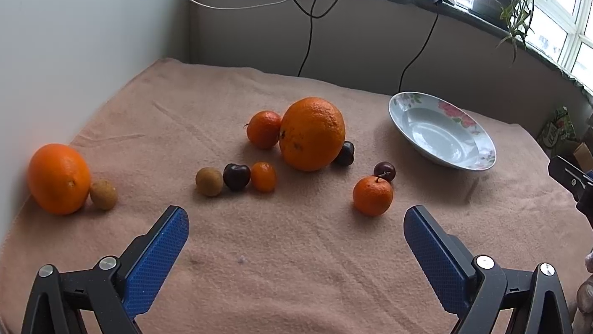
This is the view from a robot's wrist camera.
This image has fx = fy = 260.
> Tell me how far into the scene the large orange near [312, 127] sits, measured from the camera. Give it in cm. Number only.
23.0
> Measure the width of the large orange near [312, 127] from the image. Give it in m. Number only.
0.062
